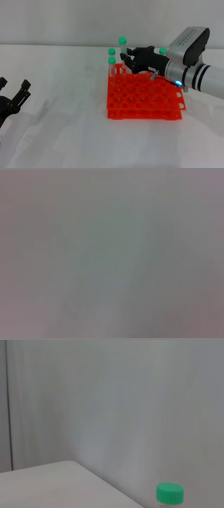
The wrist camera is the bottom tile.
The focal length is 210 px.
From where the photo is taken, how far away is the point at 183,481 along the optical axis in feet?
1.389

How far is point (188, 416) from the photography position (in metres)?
0.397

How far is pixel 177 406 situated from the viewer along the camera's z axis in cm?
40.9
